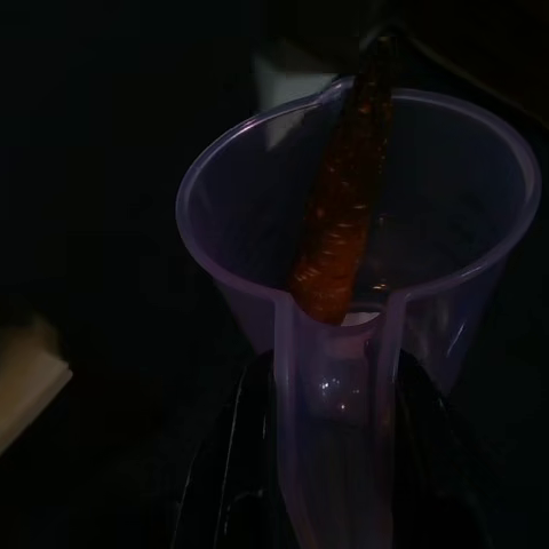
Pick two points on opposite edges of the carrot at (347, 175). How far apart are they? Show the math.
Real span ≈ 1.6 cm
Opposite edges: (319, 167), (380, 185)
Span in pixels = √((380 - 319)² + (185 - 167)²) = 64 px
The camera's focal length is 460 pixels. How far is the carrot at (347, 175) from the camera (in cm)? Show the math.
Depth = focal length · real span / span in pixels = 460 · 1.6 / 64 = 11.5 cm
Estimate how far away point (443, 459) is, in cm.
6.9
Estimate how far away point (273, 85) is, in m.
0.83
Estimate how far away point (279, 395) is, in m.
0.09
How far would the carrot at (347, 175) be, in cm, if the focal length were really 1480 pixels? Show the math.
Depth = focal length · real span / span in pixels = 1480 · 1.6 / 64 = 37.0 cm
